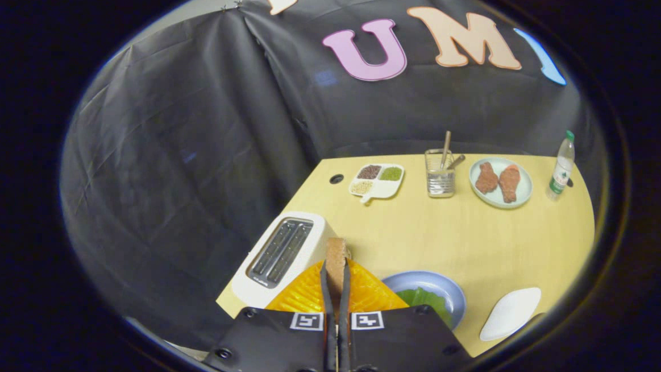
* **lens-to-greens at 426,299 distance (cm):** 23.3
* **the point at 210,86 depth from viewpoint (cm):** 53.6
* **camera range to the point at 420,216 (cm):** 41.3
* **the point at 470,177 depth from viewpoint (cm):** 40.1
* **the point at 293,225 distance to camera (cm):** 31.1
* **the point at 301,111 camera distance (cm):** 79.6
